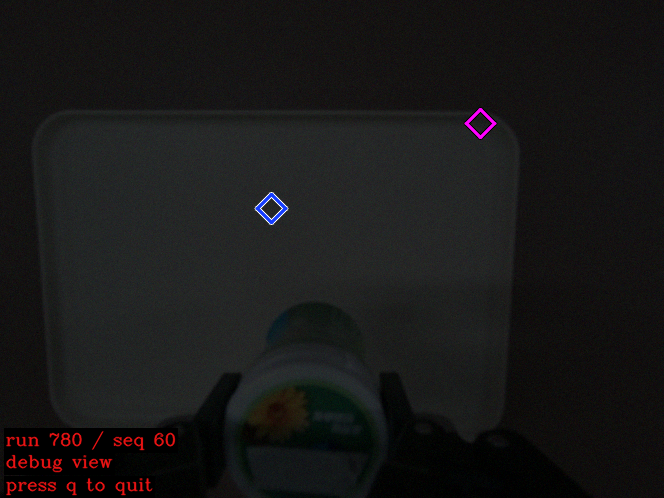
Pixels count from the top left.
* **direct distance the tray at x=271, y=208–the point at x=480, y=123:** 18.0cm.
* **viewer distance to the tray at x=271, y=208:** 32.7cm.
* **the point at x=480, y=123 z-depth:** 31.3cm.
